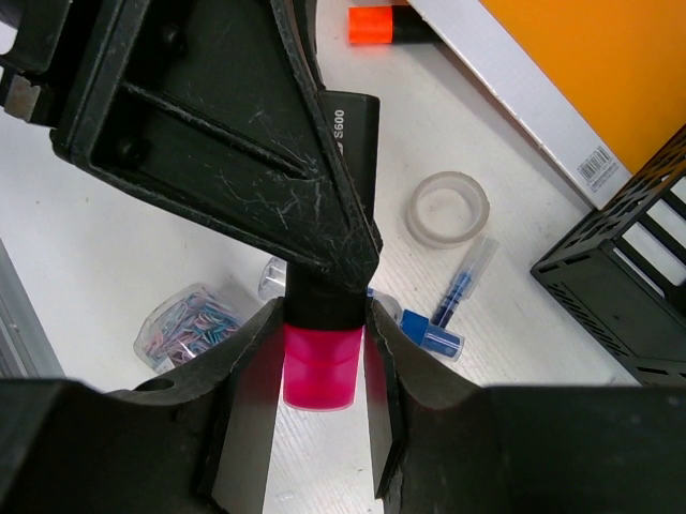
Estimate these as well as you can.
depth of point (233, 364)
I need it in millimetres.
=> 88
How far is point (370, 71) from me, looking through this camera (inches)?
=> 12.2
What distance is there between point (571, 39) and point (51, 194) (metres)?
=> 0.384
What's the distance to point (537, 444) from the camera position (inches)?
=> 1.2
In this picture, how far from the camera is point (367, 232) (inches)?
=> 4.6
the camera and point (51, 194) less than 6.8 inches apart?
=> no
